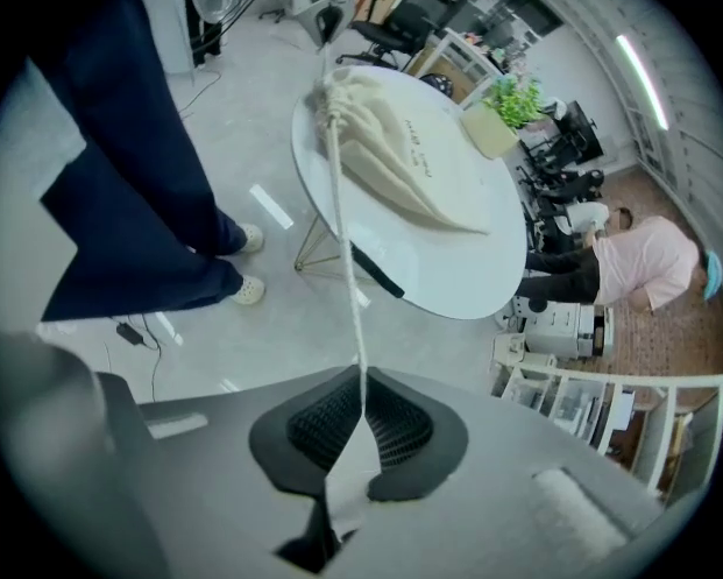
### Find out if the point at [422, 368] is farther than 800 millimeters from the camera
Yes.

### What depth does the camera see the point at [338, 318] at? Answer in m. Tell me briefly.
The point at [338, 318] lies at roughly 0.849 meters from the camera.

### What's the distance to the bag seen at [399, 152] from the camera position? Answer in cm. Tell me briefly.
Measured from the camera, the bag seen at [399, 152] is 16.4 centimeters away.

